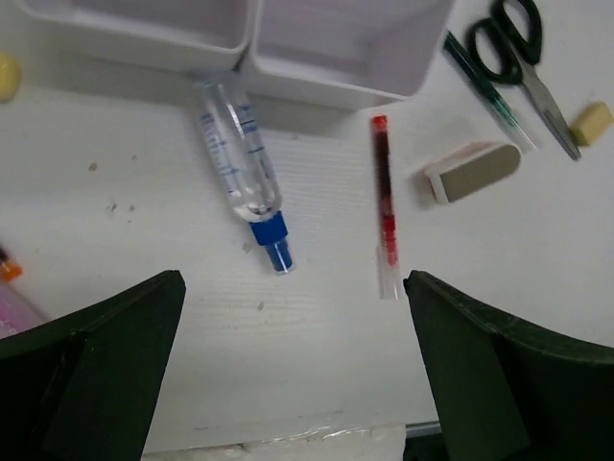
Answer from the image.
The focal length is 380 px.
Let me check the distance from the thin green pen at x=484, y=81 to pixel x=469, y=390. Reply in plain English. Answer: Straight-line distance, the thin green pen at x=484, y=81 to pixel x=469, y=390: 26.4 cm.
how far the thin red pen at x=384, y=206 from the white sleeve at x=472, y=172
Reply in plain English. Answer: The direct distance between the thin red pen at x=384, y=206 and the white sleeve at x=472, y=172 works out to 6.6 cm.
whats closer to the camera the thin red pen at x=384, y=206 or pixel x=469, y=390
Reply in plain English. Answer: Of the thin red pen at x=384, y=206 and pixel x=469, y=390, nearest the camera position is pixel x=469, y=390.
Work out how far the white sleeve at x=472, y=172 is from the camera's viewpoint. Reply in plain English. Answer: The z-distance from the camera to the white sleeve at x=472, y=172 is 26.5 cm.
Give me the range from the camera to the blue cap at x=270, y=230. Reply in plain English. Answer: The photo places the blue cap at x=270, y=230 at a depth of 24.2 cm.
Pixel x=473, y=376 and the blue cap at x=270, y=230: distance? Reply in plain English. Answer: The estimated distance from the blue cap at x=270, y=230 to pixel x=473, y=376 is 16.9 cm.
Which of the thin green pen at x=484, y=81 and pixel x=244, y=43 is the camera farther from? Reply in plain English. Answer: Looking at the thin green pen at x=484, y=81 and pixel x=244, y=43, the one further back is the thin green pen at x=484, y=81.
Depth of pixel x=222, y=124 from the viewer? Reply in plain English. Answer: Pixel x=222, y=124 lies at roughly 22.9 cm from the camera.
